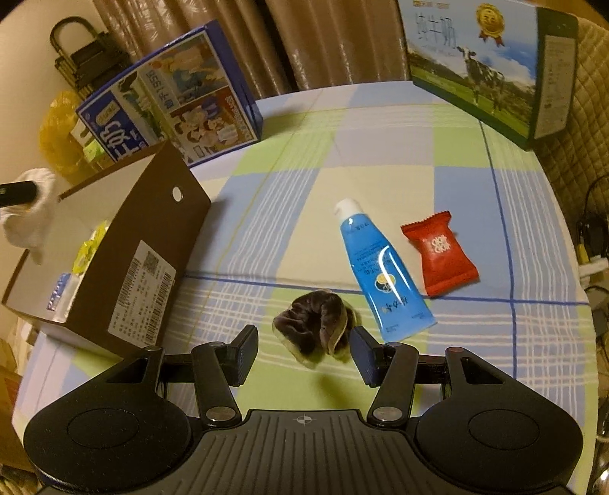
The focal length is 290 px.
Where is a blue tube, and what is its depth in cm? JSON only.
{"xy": [400, 312], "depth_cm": 22.4}
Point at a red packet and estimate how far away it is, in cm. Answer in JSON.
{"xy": [447, 267], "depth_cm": 21.6}
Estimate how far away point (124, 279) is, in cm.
23.6
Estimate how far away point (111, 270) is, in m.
0.222
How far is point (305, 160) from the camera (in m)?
0.384
